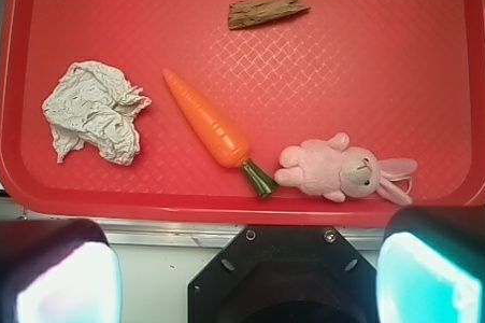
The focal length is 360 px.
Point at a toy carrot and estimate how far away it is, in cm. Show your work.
Pixel: (212, 125)
Edges: (172, 71), (266, 196)
Size in the image = sqrt((266 - 172)**2 + (196 - 71)**2) = 156 px
Physical size ~ 12.2 cm
Distance from the camera = focal length * physical size / size in the image = 360 * 12.2 / 156 = 28.2 cm
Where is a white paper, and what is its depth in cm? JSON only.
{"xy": [97, 112], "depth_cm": 27.2}
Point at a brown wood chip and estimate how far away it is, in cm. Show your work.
Pixel: (265, 12)
Edges: (228, 17), (301, 2)
Size in the image = sqrt((301 - 228)**2 + (17 - 2)**2) = 75 px
Physical size ~ 6.1 cm
Distance from the camera = focal length * physical size / size in the image = 360 * 6.1 / 75 = 29.3 cm
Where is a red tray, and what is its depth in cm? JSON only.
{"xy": [404, 96], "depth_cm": 28.6}
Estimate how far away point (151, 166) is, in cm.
28.7
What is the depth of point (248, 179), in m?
0.270
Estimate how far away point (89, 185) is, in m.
0.288
